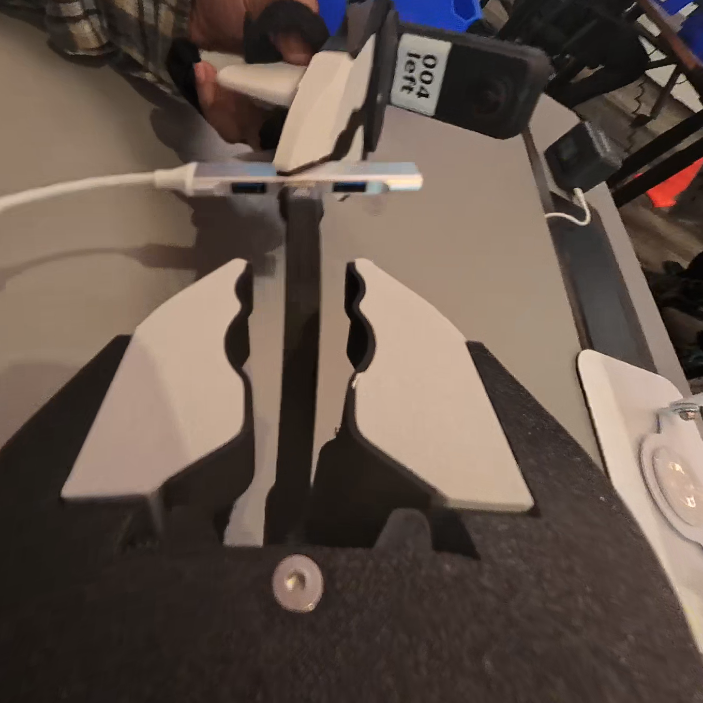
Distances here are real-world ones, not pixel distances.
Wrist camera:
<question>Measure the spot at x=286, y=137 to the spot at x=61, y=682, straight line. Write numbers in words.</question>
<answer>One hundred forty-six millimetres</answer>
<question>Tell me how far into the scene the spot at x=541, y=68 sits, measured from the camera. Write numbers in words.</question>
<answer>Two hundred four millimetres</answer>
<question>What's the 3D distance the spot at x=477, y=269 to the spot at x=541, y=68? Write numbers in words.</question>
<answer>Two hundred seven millimetres</answer>
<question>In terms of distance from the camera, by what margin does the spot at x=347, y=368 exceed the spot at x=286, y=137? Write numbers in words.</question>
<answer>One hundred forty-one millimetres</answer>
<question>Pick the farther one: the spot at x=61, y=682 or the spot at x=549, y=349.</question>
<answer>The spot at x=549, y=349</answer>
